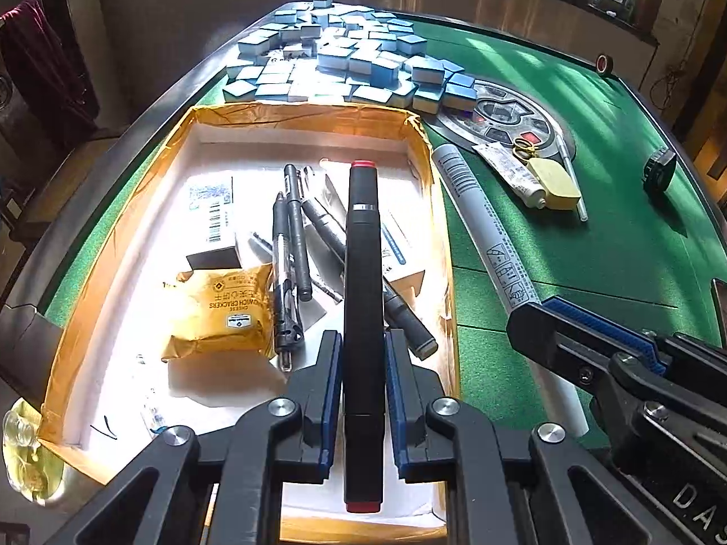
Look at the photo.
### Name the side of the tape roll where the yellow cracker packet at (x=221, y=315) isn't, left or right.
Right

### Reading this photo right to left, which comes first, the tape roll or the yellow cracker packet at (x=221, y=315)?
The tape roll

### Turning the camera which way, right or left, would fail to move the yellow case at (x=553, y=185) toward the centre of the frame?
Left

